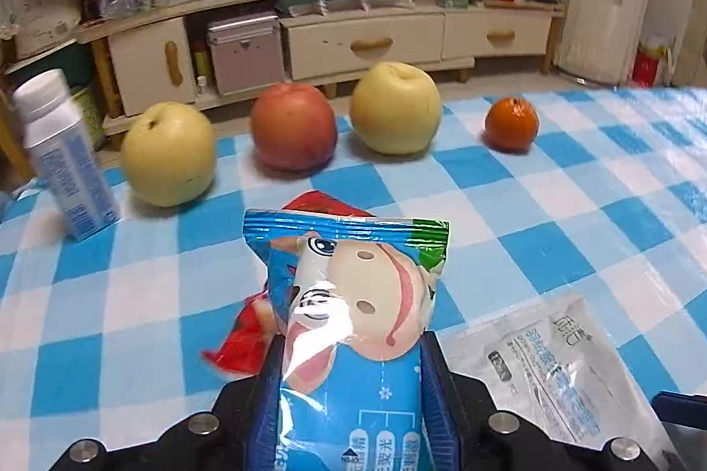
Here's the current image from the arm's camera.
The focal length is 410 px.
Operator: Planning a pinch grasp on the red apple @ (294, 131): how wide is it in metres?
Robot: about 0.068 m
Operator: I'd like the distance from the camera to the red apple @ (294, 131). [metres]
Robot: about 0.305 m
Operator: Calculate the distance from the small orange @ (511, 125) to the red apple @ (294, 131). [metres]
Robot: about 0.193 m
